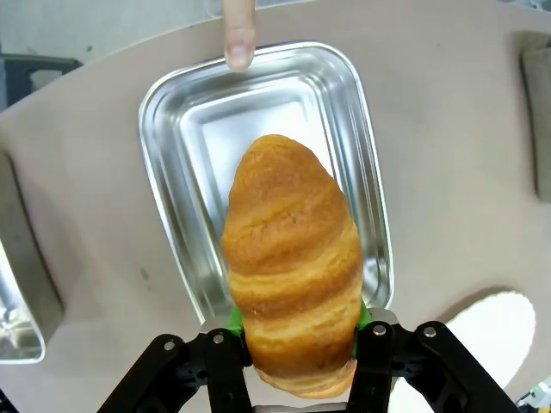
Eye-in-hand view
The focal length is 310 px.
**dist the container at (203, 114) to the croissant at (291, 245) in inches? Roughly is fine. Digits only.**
6

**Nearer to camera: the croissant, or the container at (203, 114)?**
croissant

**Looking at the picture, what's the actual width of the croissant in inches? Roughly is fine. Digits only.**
2

